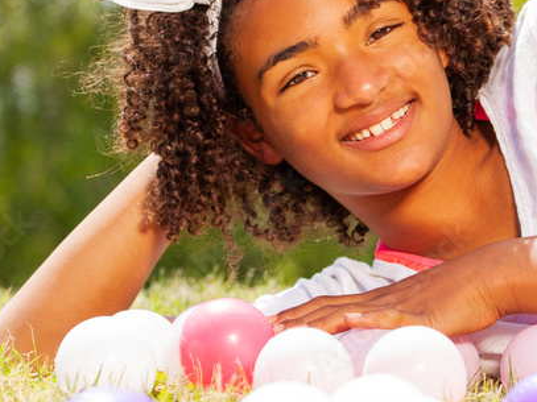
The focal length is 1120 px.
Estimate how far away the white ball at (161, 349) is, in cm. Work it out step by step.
Endpoints: (125, 310), (183, 384)
Actual size ≈ 24.9 cm
Size in pixels = √((183 - 125)² + (384 - 310)²) = 94 px
Depth = focal length × actual size / size in pixels = 1120 × 24.9 / 94 = 296.7 cm
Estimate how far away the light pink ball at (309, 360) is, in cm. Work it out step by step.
Endpoints: (255, 363), (354, 370)
Actual size ≈ 23.9 cm
Size in pixels = √((354 - 255)² + (370 - 363)²) = 99 px
Depth = focal length × actual size / size in pixels = 1120 × 23.9 / 99 = 270.4 cm
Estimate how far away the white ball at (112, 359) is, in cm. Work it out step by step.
Endpoints: (54, 362), (156, 362)
Actual size ≈ 24.9 cm
Size in pixels = 156 - 54 = 102 px
Depth = focal length × actual size / size in pixels = 1120 × 24.9 / 102 = 273.4 cm
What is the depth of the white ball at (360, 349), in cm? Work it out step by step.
Endpoints: (336, 335), (384, 335)
Actual size ≈ 12.7 cm
Size in pixels = 384 - 336 = 48 px
Depth = focal length × actual size / size in pixels = 1120 × 12.7 / 48 = 296.3 cm
